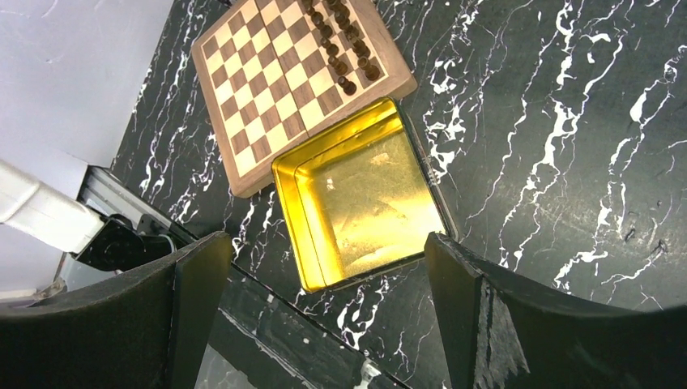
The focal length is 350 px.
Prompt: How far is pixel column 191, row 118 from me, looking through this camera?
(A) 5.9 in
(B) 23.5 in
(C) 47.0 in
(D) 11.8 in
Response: (B) 23.5 in

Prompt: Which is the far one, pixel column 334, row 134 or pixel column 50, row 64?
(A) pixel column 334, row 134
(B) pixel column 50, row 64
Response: (B) pixel column 50, row 64

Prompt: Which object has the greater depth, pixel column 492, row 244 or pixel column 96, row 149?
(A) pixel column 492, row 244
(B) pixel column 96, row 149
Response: (B) pixel column 96, row 149

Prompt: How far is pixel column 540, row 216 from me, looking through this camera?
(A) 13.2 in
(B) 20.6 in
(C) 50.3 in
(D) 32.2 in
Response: (A) 13.2 in

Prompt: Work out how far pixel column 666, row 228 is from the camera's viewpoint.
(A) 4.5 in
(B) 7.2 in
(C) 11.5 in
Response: (C) 11.5 in

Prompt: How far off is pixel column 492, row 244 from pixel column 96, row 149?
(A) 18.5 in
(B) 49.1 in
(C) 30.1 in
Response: (C) 30.1 in

